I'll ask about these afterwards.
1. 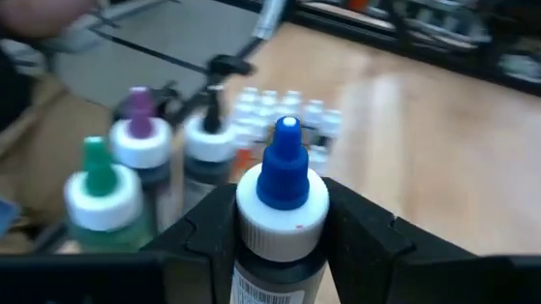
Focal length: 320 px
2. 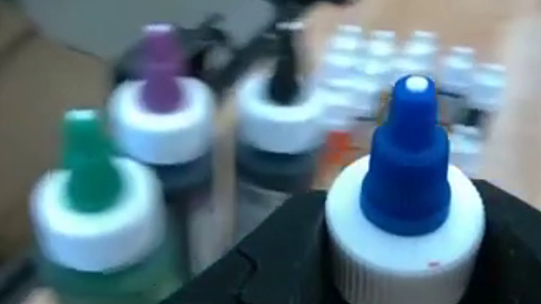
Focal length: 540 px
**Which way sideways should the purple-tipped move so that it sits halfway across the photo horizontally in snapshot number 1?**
right

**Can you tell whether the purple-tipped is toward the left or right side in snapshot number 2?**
left

